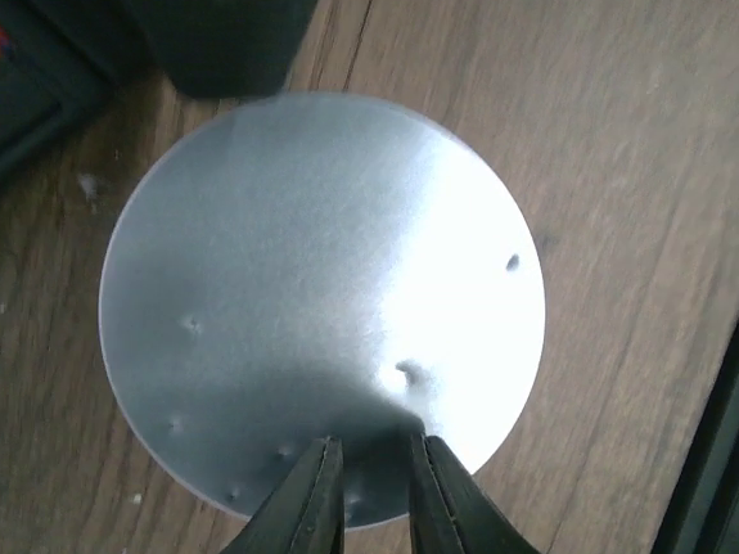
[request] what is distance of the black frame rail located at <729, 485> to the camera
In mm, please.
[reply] 209 millimeters
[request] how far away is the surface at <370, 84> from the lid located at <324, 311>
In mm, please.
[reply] 123 millimeters
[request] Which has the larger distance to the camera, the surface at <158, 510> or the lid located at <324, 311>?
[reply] the surface at <158, 510>
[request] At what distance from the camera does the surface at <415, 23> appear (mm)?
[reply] 188 millimeters
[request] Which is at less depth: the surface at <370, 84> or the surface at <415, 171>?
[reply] the surface at <415, 171>
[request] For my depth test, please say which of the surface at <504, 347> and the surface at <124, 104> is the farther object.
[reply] the surface at <124, 104>
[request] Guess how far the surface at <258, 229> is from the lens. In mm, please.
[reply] 93 millimeters
